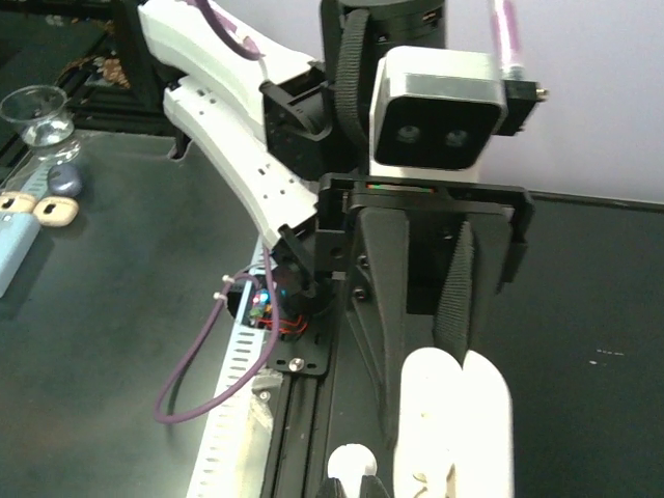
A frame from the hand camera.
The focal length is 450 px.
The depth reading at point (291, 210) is 45.9 centimetres.
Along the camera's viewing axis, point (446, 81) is 15.1 centimetres out.
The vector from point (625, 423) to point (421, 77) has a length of 51.4 centimetres.
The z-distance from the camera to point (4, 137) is 76.3 centimetres.
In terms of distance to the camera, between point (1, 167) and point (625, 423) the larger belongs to point (1, 167).
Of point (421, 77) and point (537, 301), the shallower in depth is point (421, 77).
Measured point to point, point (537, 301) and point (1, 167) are 83.2 centimetres apart.
